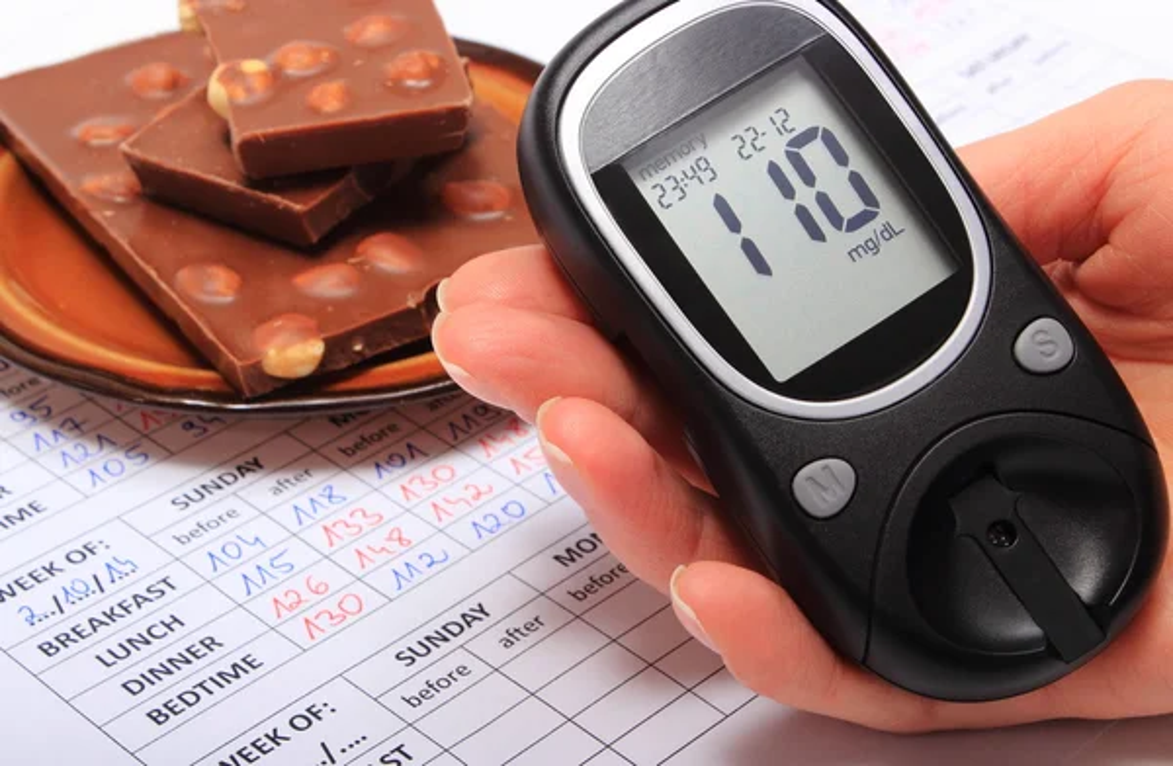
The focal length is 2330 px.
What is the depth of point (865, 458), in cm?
29.4
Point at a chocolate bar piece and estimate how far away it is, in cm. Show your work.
Position in the image: (231, 196)
Edges: (124, 145), (360, 208)
Size in pixels = √((360 − 124)² + (208 − 145)²) = 244 px
Physical size ≈ 3.9 cm
Distance = focal length × physical size ÷ size in pixels = 2330 × 3.9 ÷ 244 = 37.2 cm
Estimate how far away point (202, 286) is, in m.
0.36
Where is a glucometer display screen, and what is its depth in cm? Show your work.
Position in the image: (790, 217)
Edges: (693, 116), (888, 315)
Size in pixels = √((888 − 693)² + (315 − 116)²) = 279 px
Physical size ≈ 3.7 cm
Distance = focal length × physical size ÷ size in pixels = 2330 × 3.7 ÷ 279 = 30.9 cm
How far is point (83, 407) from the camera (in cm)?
36.6
